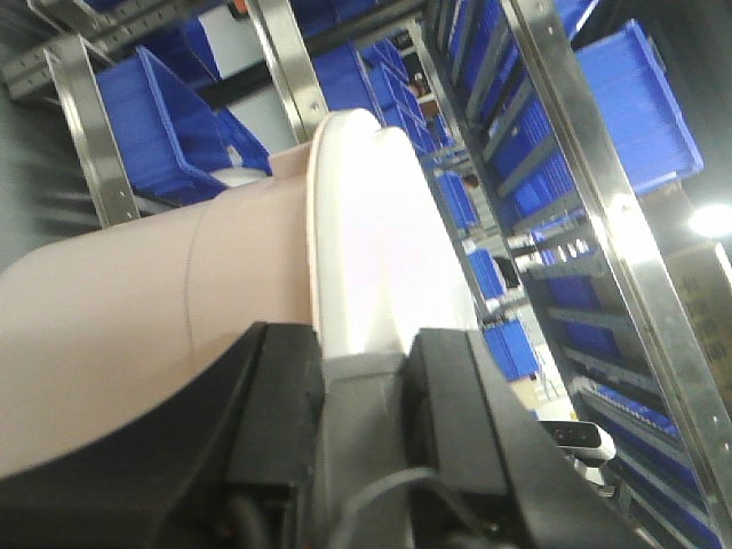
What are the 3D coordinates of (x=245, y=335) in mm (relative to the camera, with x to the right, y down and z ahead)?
(-20, 16, 107)

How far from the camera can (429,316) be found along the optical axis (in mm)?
164

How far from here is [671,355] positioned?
1059 mm

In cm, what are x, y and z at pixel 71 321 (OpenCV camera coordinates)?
(-7.5, 1.9, 15.2)

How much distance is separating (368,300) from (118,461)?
0.06 meters

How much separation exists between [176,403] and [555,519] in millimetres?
53

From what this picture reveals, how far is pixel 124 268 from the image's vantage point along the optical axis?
0.15 meters

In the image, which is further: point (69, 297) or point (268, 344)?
point (69, 297)

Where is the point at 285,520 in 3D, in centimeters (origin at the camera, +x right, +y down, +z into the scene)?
(-0.8, 3.4, 7.2)

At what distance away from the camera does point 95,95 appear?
1.38 m

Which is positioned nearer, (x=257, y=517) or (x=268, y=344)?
(x=257, y=517)

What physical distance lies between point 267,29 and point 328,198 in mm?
1334

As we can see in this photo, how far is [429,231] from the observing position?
0.19 metres

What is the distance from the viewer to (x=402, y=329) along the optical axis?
4.88 inches

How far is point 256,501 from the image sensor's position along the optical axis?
0.07 metres

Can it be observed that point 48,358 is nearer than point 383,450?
No

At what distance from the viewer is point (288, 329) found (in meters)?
0.11

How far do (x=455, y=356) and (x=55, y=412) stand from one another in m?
0.11

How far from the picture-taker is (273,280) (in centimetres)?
13.5

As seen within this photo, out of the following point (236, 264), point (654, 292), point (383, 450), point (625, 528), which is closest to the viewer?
point (625, 528)

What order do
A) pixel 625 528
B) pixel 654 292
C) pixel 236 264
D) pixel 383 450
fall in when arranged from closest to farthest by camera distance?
pixel 625 528 < pixel 383 450 < pixel 236 264 < pixel 654 292

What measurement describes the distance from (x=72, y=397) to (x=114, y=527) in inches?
4.19
